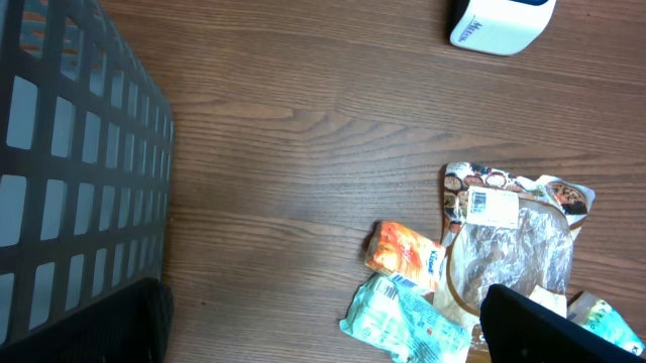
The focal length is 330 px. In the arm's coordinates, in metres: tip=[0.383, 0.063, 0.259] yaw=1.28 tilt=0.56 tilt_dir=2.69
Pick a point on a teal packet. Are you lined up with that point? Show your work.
Teal packet: at (394, 321)
Going straight down, the gripper lands at: (299, 236)
Offset right in the picture: about 0.098 m
Offset up in the picture: about -0.086 m
Picture right, in the arm's axes = (cos(yaw), sin(yaw)) = (cos(1.28), sin(1.28)) = (0.287, 0.958)
Picture up, in the arm's axes = (-sin(yaw), cos(yaw)) = (-0.958, 0.287)
Move = offset right * picture right + offset up * picture up = 0.098 * (0.287, 0.958) + (-0.086) * (-0.958, 0.287) = (0.111, 0.069) m
Goal = tip + move = (0.383, 0.063) + (0.111, 0.069) = (0.494, 0.132) m
Distance to move = sqrt(0.111^2 + 0.069^2) = 0.131 m
Lined up (within 0.02 m)? 0.131 >= 0.02, so no
